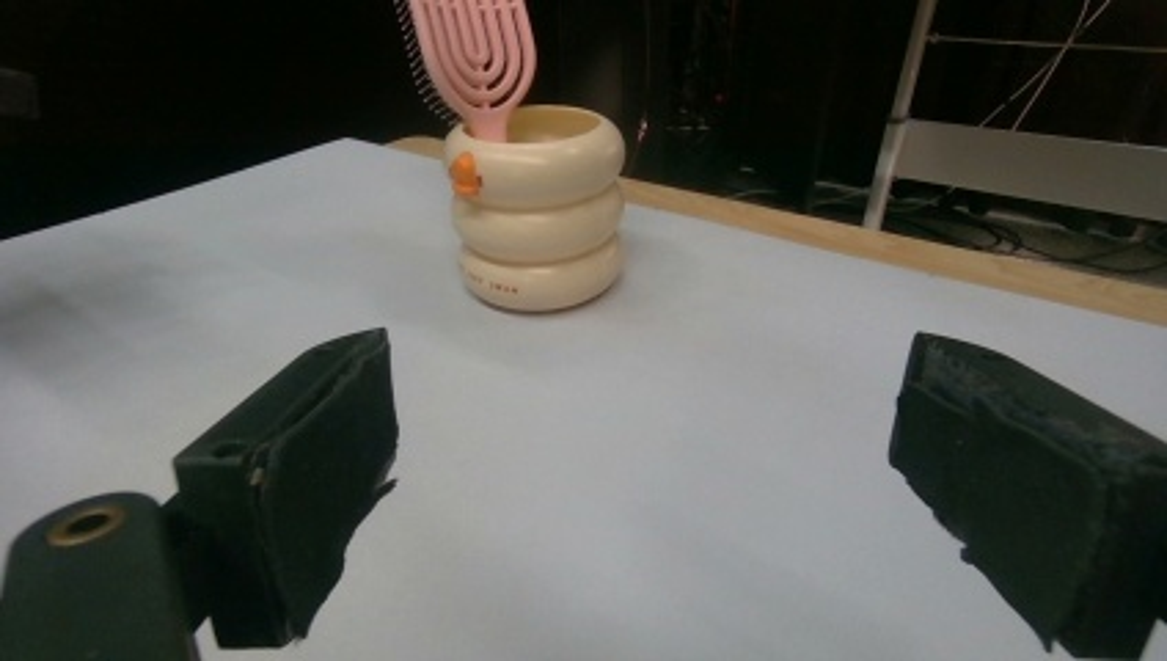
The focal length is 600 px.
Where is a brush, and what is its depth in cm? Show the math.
Location: (472, 61)
Opposite edges: (427, 71), (532, 71)
Apparent size = 532 − 427 = 105 px
True size ≈ 5.7 cm
Distance = focal length × true size / apparent size = 600 × 5.7 / 105 = 32.6 cm
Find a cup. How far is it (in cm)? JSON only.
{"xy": [535, 207], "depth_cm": 31.3}
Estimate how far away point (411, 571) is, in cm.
21.4
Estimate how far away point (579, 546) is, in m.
0.221
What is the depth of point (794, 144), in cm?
175.2
